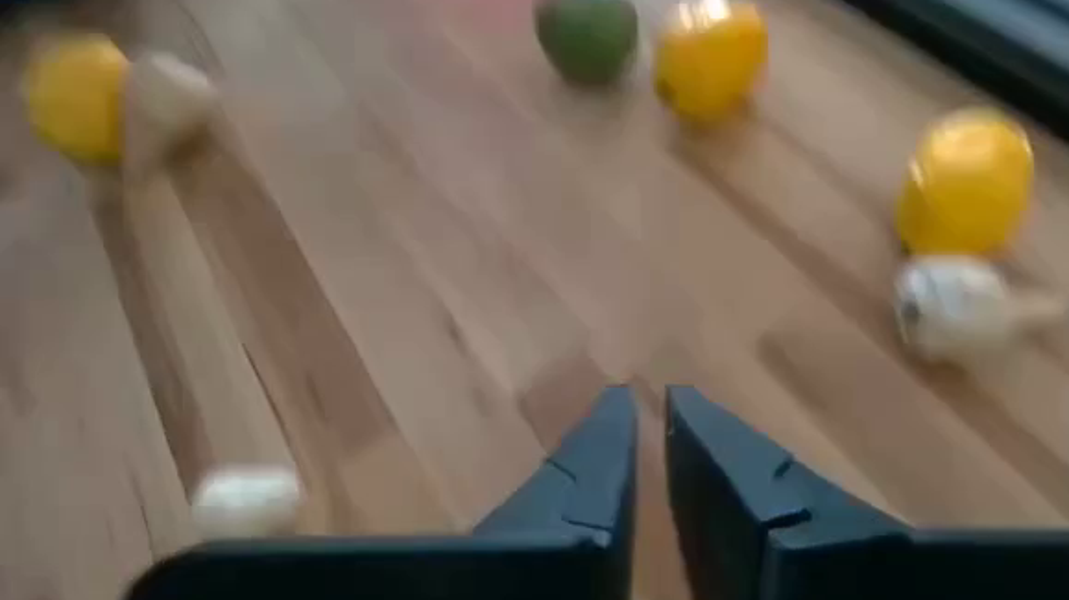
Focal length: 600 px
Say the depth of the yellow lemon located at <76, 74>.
approximately 316 mm
